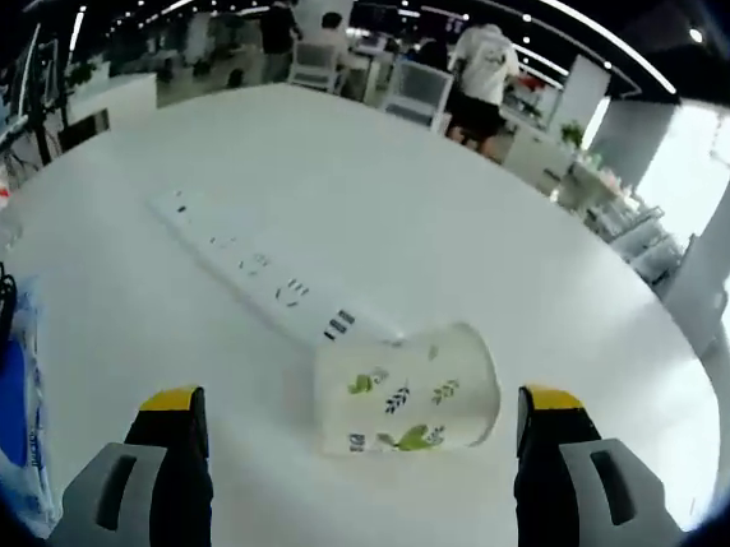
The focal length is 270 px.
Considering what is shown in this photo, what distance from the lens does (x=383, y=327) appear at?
0.19m

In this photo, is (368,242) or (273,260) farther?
(368,242)

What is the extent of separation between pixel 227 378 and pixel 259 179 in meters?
0.23

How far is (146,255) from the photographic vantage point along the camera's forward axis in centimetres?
17.5

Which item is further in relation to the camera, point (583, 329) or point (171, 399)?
point (583, 329)

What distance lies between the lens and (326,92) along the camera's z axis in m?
2.29

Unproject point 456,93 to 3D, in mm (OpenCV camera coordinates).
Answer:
(732, -1431, 1717)

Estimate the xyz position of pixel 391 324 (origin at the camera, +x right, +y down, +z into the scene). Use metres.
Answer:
(0.019, 0.037, 0.192)

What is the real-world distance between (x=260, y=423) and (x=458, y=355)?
0.365ft

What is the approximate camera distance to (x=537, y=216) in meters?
0.41

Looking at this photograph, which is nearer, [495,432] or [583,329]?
[495,432]

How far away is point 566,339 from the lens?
0.733ft

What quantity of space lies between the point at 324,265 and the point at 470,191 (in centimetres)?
28.9

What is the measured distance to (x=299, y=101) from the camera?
56.2 centimetres

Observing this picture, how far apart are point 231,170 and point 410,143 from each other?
13.52 inches

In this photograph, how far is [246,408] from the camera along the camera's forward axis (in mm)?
129

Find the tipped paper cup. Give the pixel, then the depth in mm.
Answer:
(406, 390), 107 mm

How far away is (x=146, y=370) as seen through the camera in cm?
12.1
